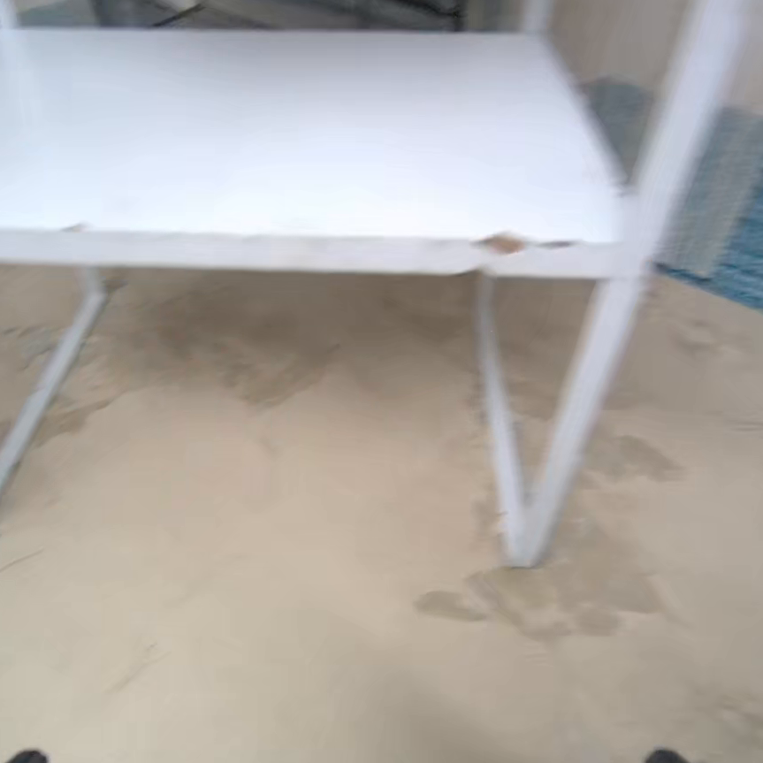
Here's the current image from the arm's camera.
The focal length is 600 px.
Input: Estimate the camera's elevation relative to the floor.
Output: 25.7 cm.
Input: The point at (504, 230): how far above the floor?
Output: 16.7 cm.
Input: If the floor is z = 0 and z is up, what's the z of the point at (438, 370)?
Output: 0.0 cm.
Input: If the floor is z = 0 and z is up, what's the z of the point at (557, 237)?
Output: 16.7 cm.
